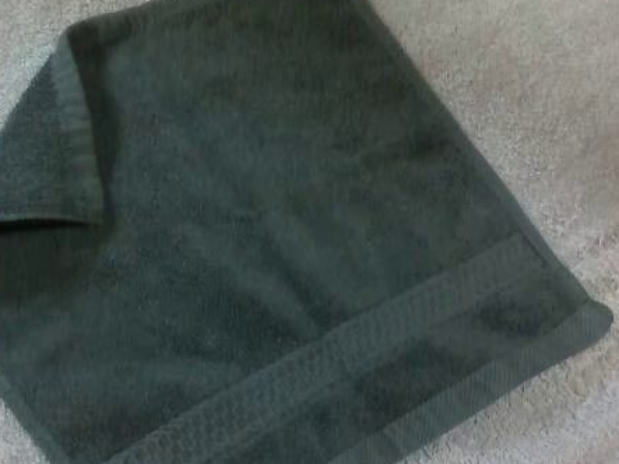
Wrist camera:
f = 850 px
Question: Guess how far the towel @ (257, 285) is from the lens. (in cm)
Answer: 38.9 centimetres

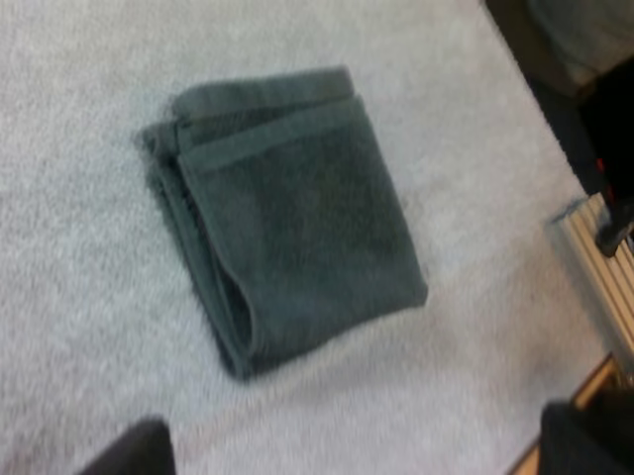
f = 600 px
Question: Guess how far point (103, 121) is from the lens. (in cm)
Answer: 28.0 centimetres

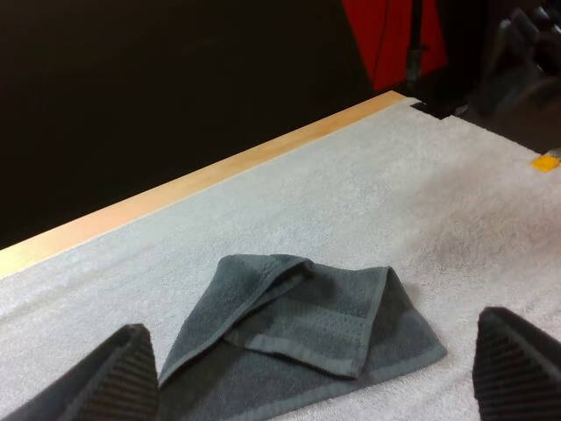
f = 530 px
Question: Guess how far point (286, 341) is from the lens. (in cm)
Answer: 41.4 centimetres

